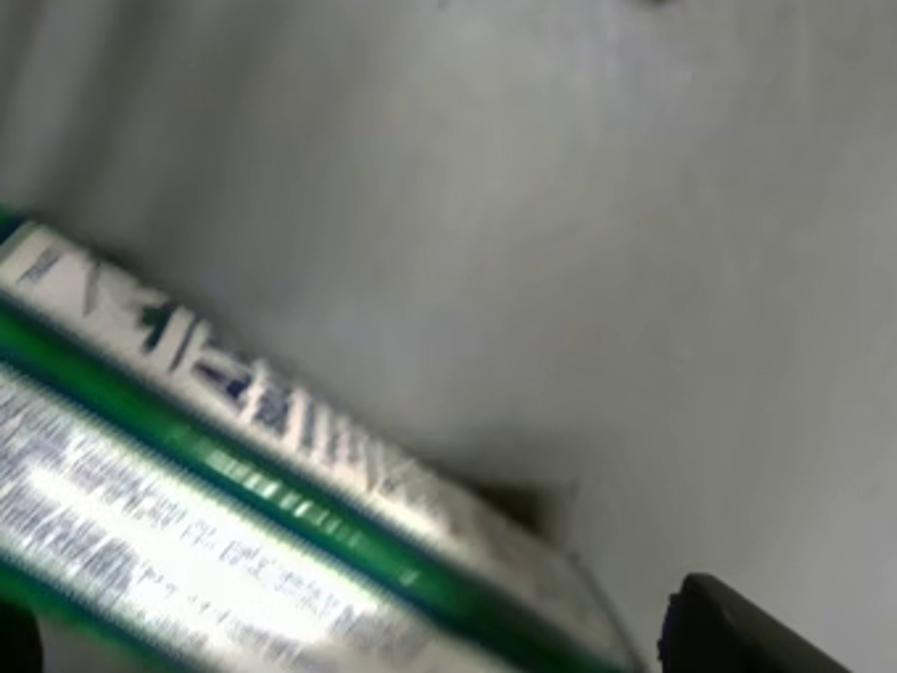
[request] wrist cam: the green pack above or below the jaws' center line, how far
Use centimetres. Format: JSON Use signs: + is down.
[reply] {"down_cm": -2.6}
[request] Check whether the green pack lies right of the TCP. Format: JSON
[reply] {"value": false}
